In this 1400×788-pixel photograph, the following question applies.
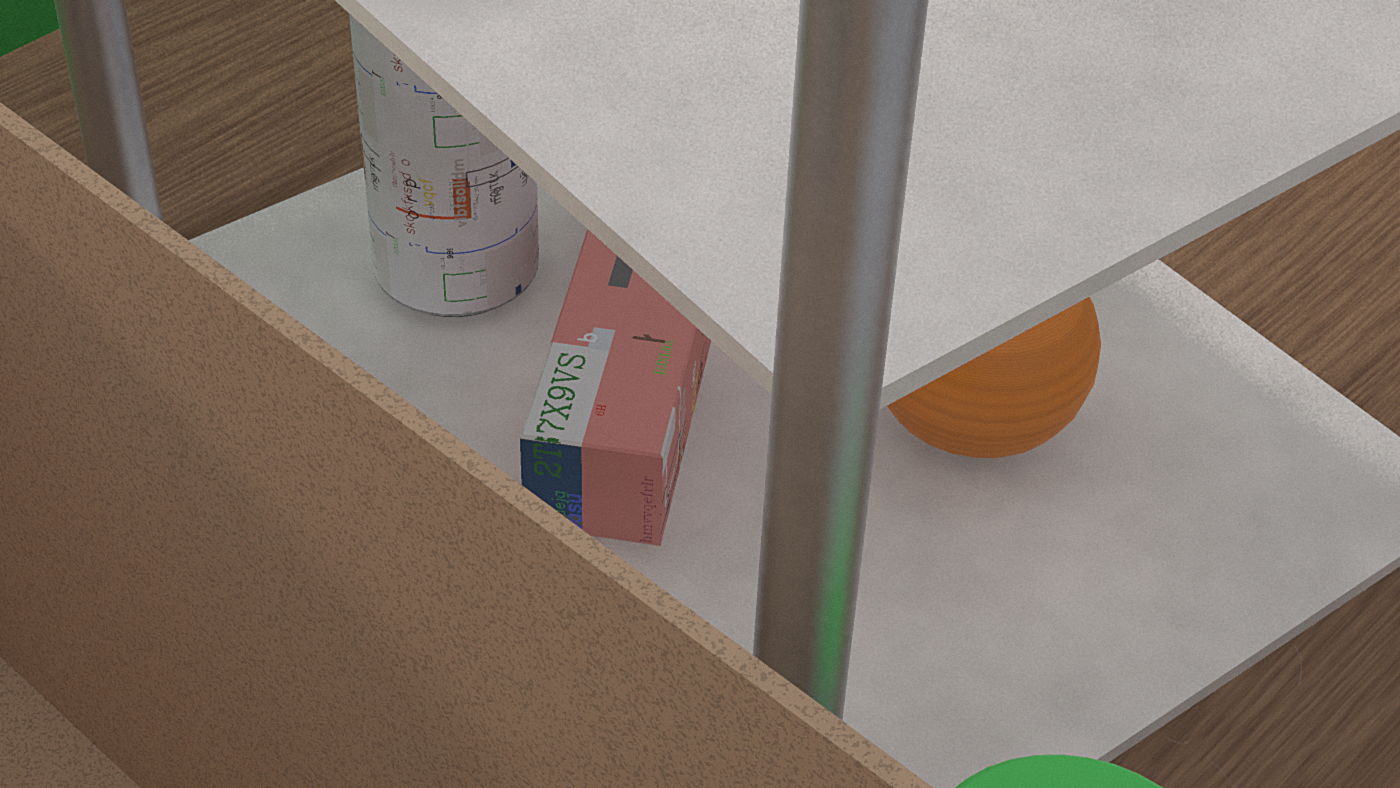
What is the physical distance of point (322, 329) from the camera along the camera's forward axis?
27.73 inches

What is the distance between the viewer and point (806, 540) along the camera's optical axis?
42.0cm

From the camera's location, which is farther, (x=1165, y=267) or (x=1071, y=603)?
(x=1165, y=267)

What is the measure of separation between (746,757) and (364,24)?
0.225m

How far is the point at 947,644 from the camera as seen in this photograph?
62.0 cm

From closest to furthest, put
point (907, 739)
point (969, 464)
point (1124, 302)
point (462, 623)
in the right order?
point (462, 623) → point (907, 739) → point (969, 464) → point (1124, 302)

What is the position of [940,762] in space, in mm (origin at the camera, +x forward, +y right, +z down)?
(591, 63, 97)

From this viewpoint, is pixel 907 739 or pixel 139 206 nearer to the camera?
pixel 139 206

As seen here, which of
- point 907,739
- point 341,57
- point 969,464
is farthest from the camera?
point 341,57

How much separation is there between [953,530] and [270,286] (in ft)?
0.763

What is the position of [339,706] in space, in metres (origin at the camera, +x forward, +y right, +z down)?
(0.456, -0.073, 0.063)

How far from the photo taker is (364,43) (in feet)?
2.115

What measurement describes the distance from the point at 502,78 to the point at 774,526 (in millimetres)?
124

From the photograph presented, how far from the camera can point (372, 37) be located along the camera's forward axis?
25.18 inches

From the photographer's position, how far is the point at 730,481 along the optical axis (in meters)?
0.662

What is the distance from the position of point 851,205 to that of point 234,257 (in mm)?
404

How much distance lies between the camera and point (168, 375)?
43.1 cm

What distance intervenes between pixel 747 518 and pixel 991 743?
102 mm

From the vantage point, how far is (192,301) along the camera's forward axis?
406 millimetres

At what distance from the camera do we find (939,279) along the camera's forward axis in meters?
0.440

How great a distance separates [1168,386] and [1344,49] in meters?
0.210

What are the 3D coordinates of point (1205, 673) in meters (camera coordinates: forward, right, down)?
(0.615, 0.138, 0.076)

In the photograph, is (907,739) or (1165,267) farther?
(1165,267)
